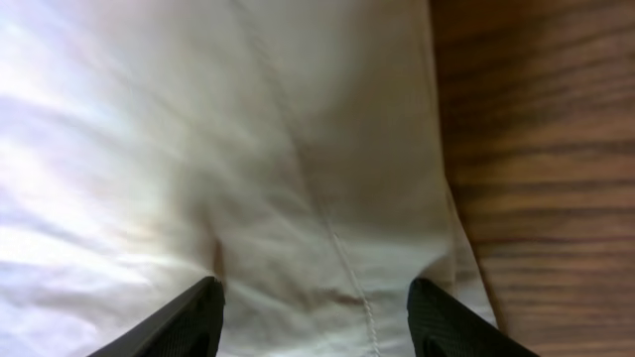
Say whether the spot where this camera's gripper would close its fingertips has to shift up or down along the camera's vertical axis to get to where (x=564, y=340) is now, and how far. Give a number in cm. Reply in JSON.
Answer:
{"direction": "down", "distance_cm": 1.8}

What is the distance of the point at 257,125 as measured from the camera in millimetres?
76

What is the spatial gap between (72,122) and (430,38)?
0.308 ft

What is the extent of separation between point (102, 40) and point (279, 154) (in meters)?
0.048

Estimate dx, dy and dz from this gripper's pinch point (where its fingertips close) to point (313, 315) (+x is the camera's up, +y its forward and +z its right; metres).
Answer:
(-0.010, 0.008, 0.000)

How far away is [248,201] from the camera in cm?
8.5

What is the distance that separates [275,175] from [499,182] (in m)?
0.055

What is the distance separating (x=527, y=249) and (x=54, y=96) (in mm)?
134

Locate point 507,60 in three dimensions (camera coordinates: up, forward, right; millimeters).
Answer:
(24, 65, 39)

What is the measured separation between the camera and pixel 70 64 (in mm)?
79

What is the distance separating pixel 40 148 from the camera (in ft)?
0.308

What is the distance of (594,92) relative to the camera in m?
0.065

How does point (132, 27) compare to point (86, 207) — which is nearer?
point (132, 27)

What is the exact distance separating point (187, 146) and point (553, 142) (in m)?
0.087

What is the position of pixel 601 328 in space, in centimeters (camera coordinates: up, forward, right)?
(-4.6, 9.7, 8.7)

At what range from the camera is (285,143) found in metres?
0.076

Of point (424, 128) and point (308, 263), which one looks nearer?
point (424, 128)

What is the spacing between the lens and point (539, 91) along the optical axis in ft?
0.219

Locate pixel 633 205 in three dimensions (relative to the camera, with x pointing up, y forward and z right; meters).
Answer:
(-0.007, 0.076, 0.076)

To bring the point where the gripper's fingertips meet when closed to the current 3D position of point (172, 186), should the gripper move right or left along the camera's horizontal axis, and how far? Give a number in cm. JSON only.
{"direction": "left", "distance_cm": 3.9}

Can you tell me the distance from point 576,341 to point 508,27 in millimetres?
102

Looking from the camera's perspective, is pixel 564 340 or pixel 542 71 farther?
pixel 564 340

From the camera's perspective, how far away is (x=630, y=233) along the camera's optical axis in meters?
0.080

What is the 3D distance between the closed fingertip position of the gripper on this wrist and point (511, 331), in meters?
0.067

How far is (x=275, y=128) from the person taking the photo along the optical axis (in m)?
0.075
